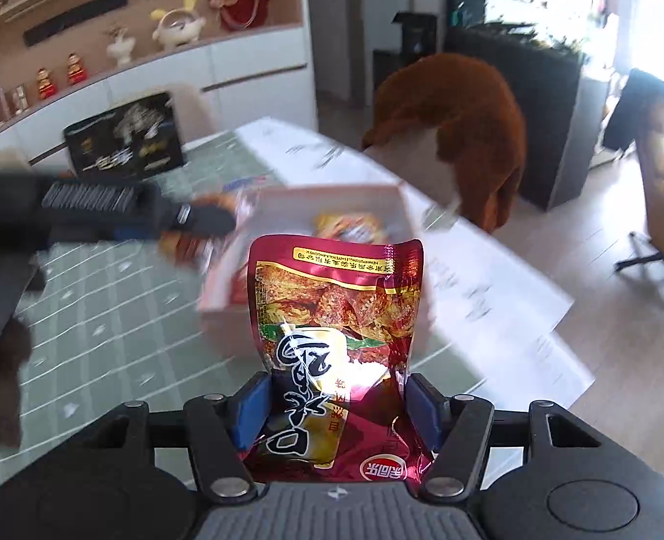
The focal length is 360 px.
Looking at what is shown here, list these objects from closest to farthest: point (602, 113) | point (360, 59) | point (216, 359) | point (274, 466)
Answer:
1. point (274, 466)
2. point (216, 359)
3. point (602, 113)
4. point (360, 59)

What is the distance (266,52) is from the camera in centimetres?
129.6

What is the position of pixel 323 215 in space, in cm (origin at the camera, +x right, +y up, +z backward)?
(-1.0, 6.7, -44.3)

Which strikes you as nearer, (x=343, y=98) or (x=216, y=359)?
(x=216, y=359)

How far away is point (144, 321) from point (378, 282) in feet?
1.078

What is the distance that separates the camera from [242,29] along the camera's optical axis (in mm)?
1391

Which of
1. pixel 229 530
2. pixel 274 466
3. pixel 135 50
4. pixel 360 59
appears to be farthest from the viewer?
pixel 360 59

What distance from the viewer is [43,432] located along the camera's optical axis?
0.259 metres

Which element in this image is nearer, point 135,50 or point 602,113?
point 135,50

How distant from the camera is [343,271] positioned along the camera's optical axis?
14.2 cm

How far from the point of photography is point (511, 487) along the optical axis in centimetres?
5.0

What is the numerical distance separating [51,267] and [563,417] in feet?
2.119

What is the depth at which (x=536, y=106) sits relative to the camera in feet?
5.144

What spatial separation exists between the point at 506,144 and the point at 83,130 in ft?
3.171

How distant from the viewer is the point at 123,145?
0.596 metres

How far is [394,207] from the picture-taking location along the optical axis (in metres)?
0.437

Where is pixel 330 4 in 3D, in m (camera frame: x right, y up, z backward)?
(-0.025, 2.418, -2.656)

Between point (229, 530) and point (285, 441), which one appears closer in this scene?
point (229, 530)

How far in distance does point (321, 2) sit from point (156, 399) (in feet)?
11.604

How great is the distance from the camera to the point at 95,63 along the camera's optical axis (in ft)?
3.692

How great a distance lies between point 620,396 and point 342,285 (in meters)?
1.457

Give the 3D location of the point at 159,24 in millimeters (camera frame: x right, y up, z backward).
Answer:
(-715, 1037, -1137)

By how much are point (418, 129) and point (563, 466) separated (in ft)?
3.559
